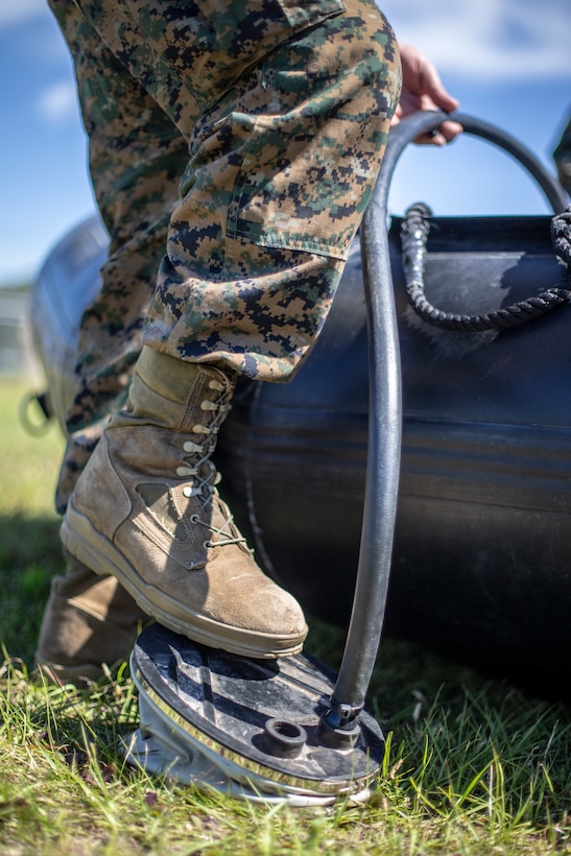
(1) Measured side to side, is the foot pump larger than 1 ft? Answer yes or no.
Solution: no
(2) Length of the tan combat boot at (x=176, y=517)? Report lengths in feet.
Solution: roughly 1.1 ft
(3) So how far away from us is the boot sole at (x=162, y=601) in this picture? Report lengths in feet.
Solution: roughly 4.1 ft
